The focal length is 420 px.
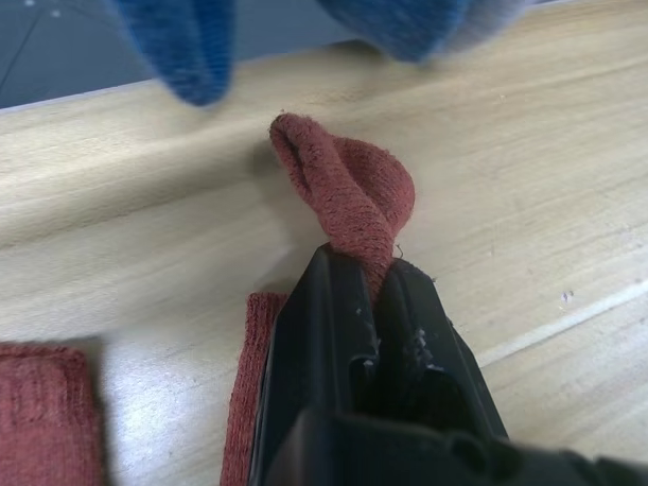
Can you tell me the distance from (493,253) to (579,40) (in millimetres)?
91

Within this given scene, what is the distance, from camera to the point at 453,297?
4.77 inches

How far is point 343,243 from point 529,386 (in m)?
0.077

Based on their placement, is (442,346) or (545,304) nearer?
(442,346)

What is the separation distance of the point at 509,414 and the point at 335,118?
0.100 meters

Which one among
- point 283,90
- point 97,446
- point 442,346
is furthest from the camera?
point 283,90

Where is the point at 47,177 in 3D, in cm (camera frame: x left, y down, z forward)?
(7.3, -1.7, 10.8)

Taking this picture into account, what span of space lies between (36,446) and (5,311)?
39mm

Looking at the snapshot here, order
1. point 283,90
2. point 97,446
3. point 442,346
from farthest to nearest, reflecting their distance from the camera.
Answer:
point 283,90 > point 97,446 > point 442,346

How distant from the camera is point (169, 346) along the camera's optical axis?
103mm

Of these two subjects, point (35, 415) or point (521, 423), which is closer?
point (35, 415)

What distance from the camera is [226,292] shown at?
10.9cm

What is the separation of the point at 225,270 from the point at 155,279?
0.018 meters

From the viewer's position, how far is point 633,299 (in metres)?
0.126

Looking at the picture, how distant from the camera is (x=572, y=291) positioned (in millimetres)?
126

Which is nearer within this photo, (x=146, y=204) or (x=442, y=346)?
(x=442, y=346)

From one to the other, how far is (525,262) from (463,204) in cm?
2.5

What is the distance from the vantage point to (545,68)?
5.72 inches

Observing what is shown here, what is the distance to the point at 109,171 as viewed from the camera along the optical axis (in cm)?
11.2

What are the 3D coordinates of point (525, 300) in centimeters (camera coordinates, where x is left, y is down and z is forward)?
(-6.0, 1.7, 12.3)

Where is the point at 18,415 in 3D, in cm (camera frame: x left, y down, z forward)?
(5.9, 3.3, 7.9)

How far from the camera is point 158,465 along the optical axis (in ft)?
0.311

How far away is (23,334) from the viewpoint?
3.88 inches
